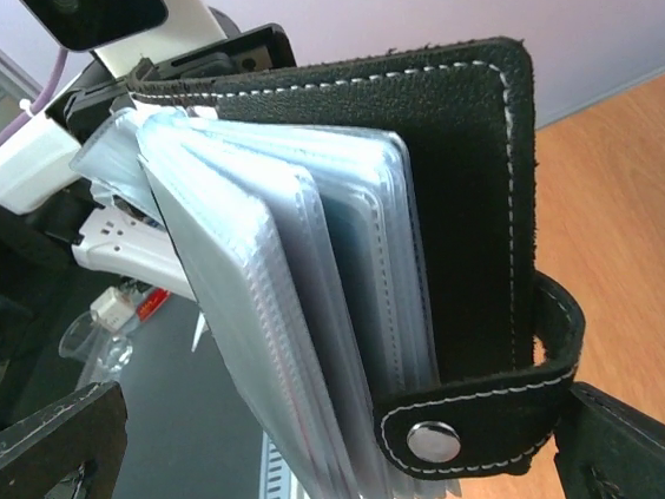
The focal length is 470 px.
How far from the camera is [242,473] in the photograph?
0.56 metres

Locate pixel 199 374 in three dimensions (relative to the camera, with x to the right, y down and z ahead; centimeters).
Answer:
(-20.2, 19.1, 71.0)

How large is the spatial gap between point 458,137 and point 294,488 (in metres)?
0.53

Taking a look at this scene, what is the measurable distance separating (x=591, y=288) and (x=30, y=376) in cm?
327.8

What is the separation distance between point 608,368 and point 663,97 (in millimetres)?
372

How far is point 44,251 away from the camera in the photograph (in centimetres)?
47.6

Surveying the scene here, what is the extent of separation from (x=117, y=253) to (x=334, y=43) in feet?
1.29

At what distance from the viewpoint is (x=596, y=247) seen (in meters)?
0.50

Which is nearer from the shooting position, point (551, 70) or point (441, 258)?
point (441, 258)

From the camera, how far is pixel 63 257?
483 mm

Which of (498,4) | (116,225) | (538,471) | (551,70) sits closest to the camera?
(538,471)

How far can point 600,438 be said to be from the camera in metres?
0.08

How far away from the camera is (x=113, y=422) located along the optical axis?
0.301 ft

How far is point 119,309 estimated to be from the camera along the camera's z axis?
35.24 inches

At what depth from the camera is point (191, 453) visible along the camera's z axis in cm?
62.2

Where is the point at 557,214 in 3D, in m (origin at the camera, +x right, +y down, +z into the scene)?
(0.269, -0.042, 0.550)

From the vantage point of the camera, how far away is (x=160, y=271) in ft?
1.62

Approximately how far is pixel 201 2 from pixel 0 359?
3757 millimetres

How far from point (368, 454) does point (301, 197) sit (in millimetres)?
55

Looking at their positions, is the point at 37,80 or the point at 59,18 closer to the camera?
the point at 59,18

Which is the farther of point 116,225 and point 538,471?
point 116,225

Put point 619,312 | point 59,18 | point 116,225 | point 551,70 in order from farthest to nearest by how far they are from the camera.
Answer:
point 551,70 → point 116,225 → point 619,312 → point 59,18

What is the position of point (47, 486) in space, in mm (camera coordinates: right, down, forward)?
(-44, 37, 72)
